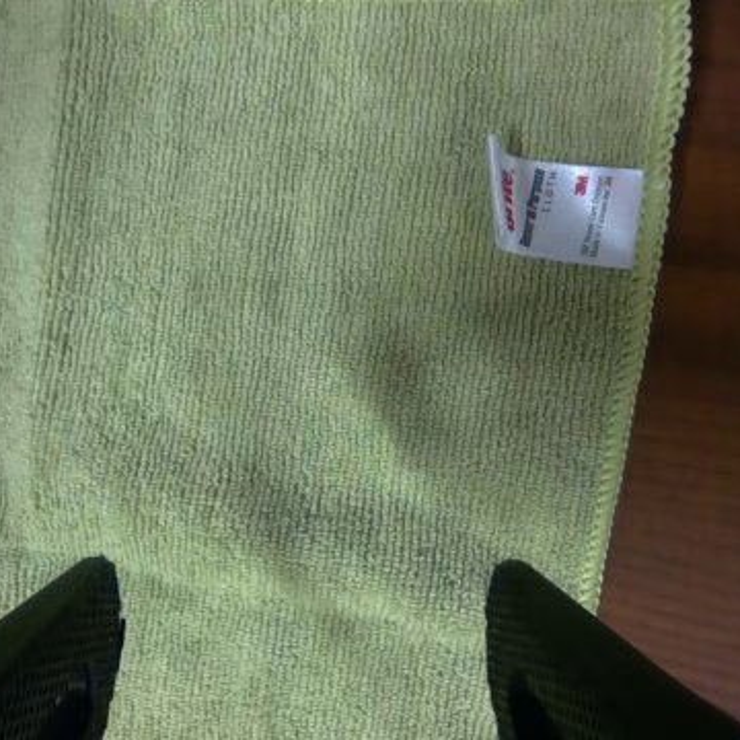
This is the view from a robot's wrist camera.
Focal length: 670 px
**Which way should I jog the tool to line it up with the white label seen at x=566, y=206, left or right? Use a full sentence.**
The lateral correction needed for the white label seen at x=566, y=206 is to the right.

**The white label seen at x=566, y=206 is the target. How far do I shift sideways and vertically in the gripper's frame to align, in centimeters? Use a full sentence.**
Aligning the claw with the white label seen at x=566, y=206 in the gripper's frame takes 6.0 cm right and 4.2 cm up.

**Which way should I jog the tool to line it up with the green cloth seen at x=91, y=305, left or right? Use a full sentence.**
The lateral correction needed for the green cloth seen at x=91, y=305 is to the left.

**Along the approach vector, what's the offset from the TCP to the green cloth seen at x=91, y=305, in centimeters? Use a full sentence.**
Along where the gripper points, the separation between its tips and the green cloth seen at x=91, y=305 is 9.1 cm.

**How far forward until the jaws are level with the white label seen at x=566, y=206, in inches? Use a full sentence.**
In the gripper's forward direction, the gap from the tips to the white label seen at x=566, y=206 measures 3.2 in.

